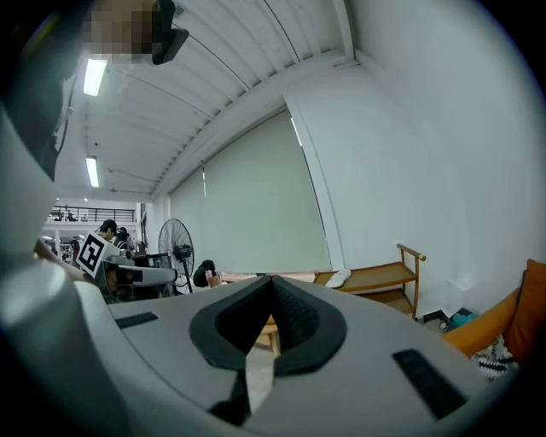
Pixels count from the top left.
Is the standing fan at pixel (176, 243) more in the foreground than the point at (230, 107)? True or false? True
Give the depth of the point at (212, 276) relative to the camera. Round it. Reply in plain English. In this image, the depth of the point at (212, 276) is roughly 182 centimetres.
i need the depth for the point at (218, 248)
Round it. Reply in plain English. The point at (218, 248) has a depth from the camera of 186 centimetres.
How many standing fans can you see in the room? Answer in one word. One
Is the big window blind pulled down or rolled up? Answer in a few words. Pulled down
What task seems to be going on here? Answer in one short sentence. A gripper seems to be holding a pale, strip-like item between its dark fingers.
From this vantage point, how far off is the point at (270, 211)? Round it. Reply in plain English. The image puts the point at (270, 211) at a depth of 144 centimetres.
